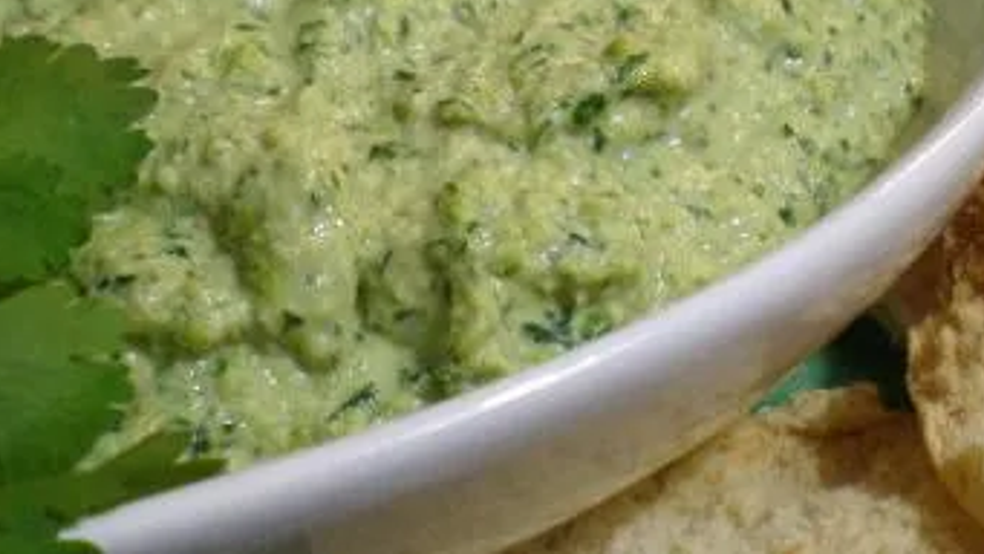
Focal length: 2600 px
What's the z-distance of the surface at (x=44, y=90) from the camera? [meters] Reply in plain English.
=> From the viewpoint of this photo, the surface at (x=44, y=90) is 0.259 m away.
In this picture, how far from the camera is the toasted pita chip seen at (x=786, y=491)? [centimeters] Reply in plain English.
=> The z-distance from the camera to the toasted pita chip seen at (x=786, y=491) is 29.0 cm.
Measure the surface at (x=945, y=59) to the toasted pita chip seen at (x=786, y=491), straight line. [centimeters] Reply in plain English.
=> Straight-line distance, the surface at (x=945, y=59) to the toasted pita chip seen at (x=786, y=491): 5.3 cm.
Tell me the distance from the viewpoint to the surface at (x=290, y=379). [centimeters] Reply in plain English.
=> The surface at (x=290, y=379) sits 25.6 cm from the camera.
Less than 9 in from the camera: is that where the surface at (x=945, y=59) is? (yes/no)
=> no
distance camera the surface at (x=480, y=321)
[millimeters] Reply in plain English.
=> The surface at (x=480, y=321) sits 252 mm from the camera.
